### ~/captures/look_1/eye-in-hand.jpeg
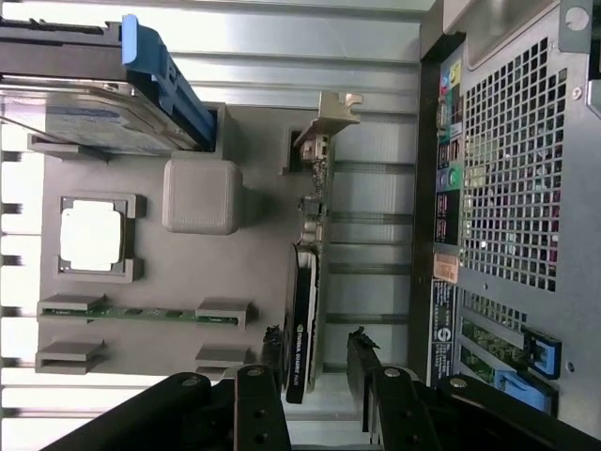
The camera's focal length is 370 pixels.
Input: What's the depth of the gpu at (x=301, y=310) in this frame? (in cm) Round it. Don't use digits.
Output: twenty-one centimetres
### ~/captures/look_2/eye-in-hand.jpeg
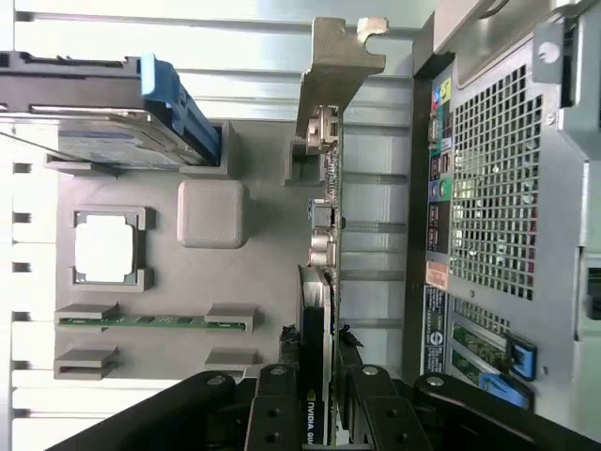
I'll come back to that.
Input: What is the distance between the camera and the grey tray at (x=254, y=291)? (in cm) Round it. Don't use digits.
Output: thirty centimetres
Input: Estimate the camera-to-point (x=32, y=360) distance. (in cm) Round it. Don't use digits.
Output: thirty centimetres
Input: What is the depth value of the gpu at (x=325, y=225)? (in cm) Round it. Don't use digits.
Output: fifteen centimetres
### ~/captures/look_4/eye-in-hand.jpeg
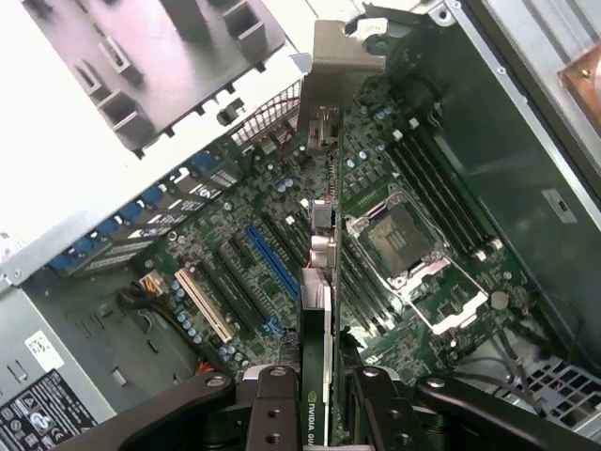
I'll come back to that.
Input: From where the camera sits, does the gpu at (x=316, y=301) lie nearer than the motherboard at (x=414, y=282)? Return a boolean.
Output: true
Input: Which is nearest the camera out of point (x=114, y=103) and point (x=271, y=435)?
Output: point (x=271, y=435)
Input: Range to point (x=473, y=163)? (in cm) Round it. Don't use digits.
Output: thirty-five centimetres
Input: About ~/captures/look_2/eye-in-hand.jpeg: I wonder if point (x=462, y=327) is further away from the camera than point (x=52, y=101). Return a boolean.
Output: true
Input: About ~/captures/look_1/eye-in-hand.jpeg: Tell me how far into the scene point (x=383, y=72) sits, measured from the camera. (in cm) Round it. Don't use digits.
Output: twenty-nine centimetres
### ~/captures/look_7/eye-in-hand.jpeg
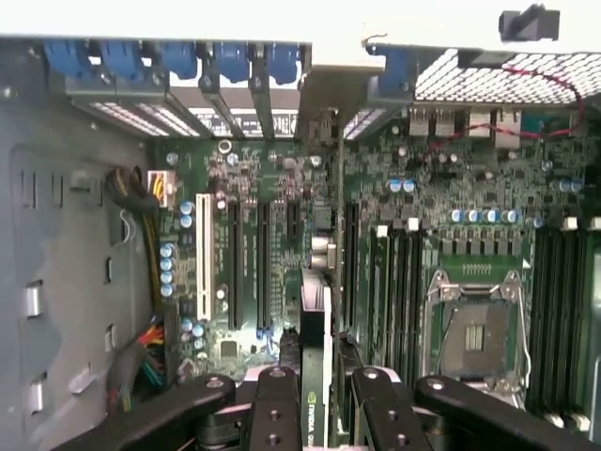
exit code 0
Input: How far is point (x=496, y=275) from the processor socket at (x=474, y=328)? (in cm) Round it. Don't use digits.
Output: four centimetres
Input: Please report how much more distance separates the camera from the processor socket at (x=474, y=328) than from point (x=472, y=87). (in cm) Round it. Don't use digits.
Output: eight centimetres
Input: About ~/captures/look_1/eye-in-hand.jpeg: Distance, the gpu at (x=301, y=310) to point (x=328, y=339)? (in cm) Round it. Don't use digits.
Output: ten centimetres
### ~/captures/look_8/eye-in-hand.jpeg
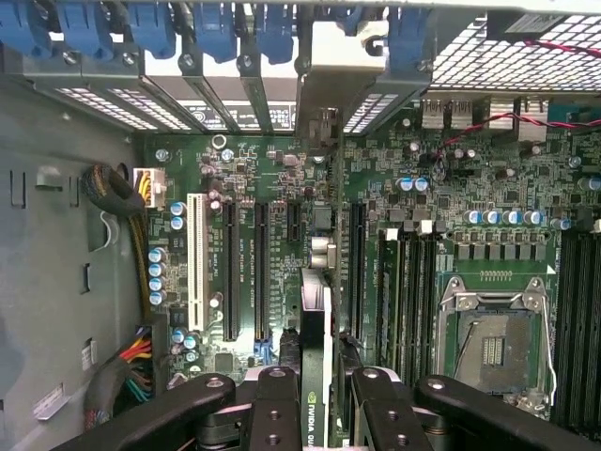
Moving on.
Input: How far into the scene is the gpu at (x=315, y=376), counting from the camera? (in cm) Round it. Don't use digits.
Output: thirteen centimetres
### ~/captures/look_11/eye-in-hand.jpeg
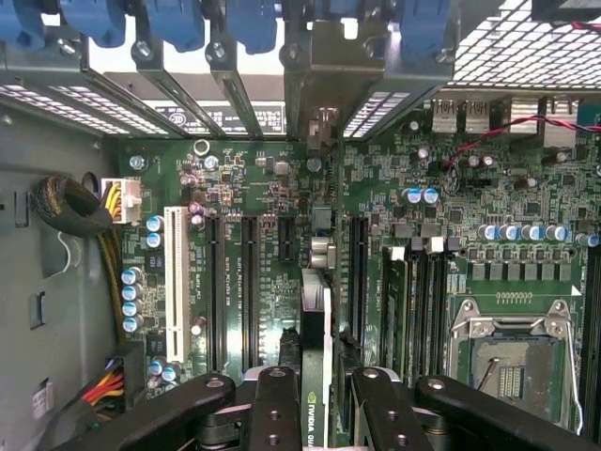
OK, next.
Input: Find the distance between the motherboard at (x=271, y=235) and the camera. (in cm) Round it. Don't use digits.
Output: twenty-one centimetres
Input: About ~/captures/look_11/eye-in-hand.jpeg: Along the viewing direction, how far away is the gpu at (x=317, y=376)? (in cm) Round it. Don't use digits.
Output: thirteen centimetres
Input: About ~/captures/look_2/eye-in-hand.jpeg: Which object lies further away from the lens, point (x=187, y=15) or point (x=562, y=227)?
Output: point (x=187, y=15)
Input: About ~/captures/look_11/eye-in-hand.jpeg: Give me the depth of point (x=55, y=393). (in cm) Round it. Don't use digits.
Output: seventeen centimetres
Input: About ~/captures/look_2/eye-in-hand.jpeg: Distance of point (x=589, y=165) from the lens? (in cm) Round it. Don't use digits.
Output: fourteen centimetres
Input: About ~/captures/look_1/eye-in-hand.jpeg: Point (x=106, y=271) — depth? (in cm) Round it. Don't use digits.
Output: twenty-seven centimetres
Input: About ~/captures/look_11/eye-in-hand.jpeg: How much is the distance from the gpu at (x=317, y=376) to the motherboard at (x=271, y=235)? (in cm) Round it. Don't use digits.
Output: ten centimetres
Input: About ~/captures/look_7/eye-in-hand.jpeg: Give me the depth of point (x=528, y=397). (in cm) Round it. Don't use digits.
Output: twenty-eight centimetres
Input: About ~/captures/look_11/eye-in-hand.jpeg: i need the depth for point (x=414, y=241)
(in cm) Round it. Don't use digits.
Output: twenty centimetres
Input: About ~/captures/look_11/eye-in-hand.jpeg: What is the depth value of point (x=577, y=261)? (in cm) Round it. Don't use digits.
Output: twenty-two centimetres
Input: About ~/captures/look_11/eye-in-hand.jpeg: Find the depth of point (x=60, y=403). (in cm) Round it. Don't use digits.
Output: seventeen centimetres
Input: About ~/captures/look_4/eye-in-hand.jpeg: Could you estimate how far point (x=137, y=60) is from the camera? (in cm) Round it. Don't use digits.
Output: thirty-nine centimetres
